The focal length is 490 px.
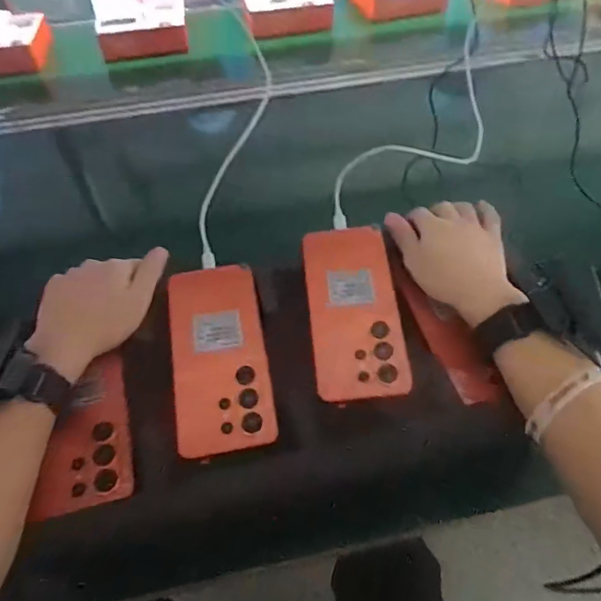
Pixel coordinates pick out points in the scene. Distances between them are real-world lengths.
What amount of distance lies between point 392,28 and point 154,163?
37.94 inches

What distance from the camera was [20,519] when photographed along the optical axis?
321 millimetres

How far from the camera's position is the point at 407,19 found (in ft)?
3.702

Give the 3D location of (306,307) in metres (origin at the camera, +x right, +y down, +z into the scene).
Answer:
(0.005, 0.007, 0.441)

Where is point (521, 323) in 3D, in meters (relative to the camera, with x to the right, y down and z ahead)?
(0.165, 0.017, 0.369)

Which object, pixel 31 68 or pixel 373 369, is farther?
pixel 31 68

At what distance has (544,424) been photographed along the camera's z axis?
1.120 ft

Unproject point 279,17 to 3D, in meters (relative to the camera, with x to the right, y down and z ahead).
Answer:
(-0.046, -0.624, 1.089)

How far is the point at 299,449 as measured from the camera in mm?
371

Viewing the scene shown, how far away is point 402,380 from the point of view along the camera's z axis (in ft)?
1.315

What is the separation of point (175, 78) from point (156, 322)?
37.03 inches

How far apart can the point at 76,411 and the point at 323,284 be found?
0.758 feet

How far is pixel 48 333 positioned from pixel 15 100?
1018 millimetres

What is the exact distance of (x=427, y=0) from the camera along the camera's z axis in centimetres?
113.9

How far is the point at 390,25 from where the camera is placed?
112.7 cm

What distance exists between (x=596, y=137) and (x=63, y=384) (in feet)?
6.515

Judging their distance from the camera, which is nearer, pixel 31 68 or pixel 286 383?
pixel 286 383

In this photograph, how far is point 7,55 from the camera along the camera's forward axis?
1.091 metres

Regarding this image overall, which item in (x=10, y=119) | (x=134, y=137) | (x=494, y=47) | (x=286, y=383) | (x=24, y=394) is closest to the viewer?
(x=24, y=394)

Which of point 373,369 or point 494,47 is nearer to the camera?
point 373,369

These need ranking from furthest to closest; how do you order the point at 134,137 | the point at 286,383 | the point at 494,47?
the point at 134,137 > the point at 494,47 > the point at 286,383

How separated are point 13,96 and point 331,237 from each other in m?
1.066

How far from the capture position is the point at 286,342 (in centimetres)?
42.4
